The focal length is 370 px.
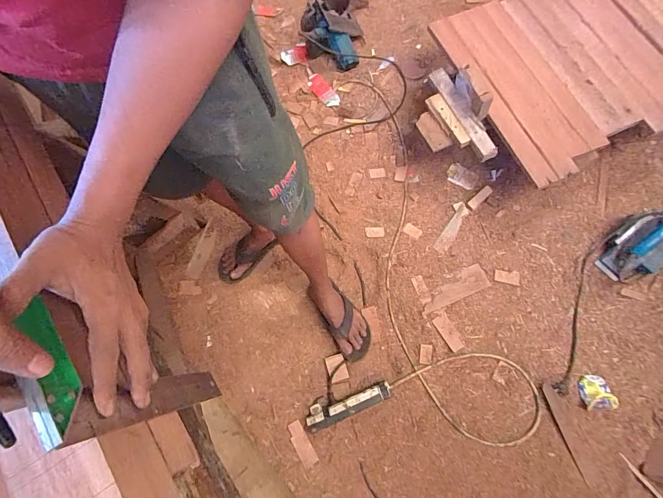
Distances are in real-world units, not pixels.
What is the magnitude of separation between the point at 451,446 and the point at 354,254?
0.621 m

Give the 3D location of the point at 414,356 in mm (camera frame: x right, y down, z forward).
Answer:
(248, 322, 1094)

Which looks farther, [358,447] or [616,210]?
[616,210]

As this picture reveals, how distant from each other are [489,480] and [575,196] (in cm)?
98.5

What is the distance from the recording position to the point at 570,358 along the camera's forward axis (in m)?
1.104

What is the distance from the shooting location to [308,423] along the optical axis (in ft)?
3.375

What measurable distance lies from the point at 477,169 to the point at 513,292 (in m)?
0.451

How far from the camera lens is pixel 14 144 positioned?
0.430 m

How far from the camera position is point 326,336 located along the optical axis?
114.2cm

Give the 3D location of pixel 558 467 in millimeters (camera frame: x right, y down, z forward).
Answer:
(622, 599, 1006)

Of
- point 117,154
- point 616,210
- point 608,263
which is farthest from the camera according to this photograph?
point 616,210

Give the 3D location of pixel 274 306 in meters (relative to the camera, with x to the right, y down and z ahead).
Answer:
(-0.185, 0.189, 1.198)

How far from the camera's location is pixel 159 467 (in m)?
0.315

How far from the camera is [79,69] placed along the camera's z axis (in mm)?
372

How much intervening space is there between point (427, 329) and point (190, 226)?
0.776 meters

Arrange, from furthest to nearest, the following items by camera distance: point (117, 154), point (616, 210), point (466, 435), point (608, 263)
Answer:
1. point (616, 210)
2. point (608, 263)
3. point (466, 435)
4. point (117, 154)

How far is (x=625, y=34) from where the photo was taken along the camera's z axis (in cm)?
123.5

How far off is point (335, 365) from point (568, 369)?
692 millimetres

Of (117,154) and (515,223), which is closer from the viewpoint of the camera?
(117,154)

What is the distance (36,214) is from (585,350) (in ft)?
4.585

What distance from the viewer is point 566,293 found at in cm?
118.0

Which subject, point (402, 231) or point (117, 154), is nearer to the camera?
point (117, 154)

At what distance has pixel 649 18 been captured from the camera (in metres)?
1.309
